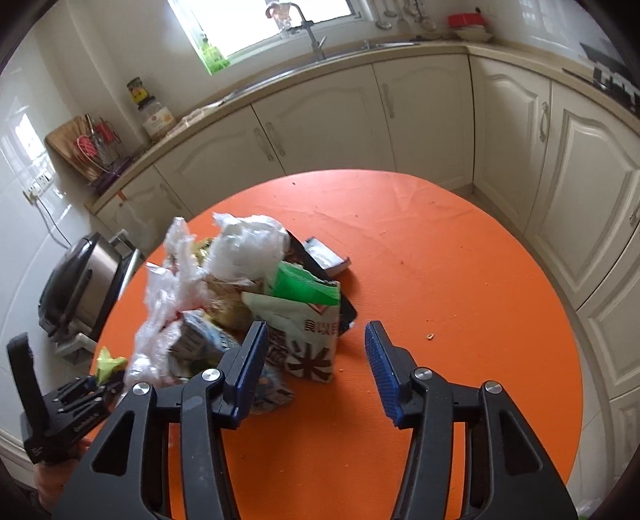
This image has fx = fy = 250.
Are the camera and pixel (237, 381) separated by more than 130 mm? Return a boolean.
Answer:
false
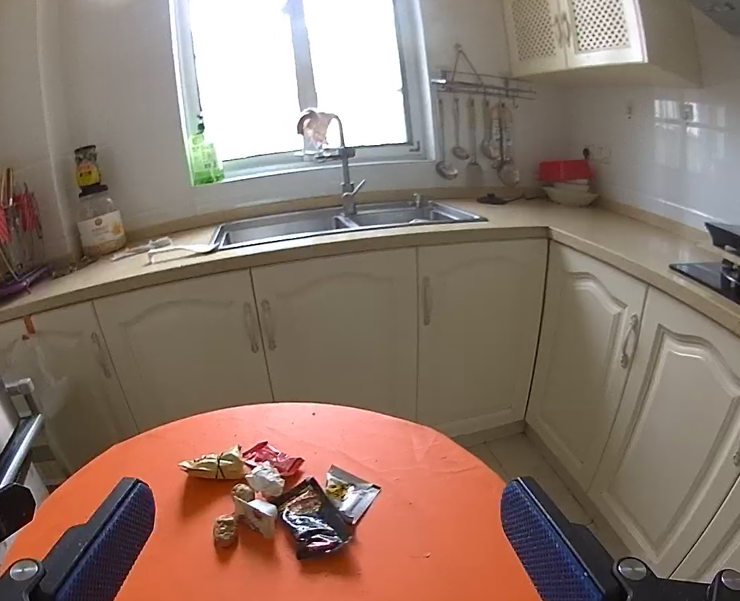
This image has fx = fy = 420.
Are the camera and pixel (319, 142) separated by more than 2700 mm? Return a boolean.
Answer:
false
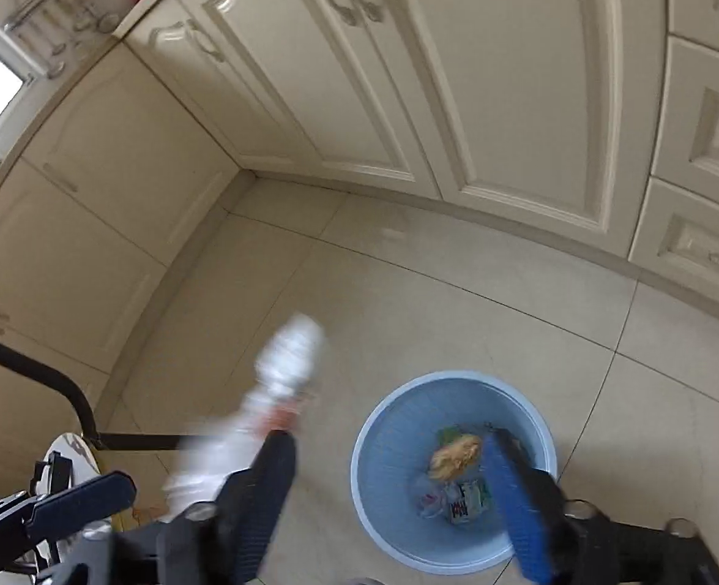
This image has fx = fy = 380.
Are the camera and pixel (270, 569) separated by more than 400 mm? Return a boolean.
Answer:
true
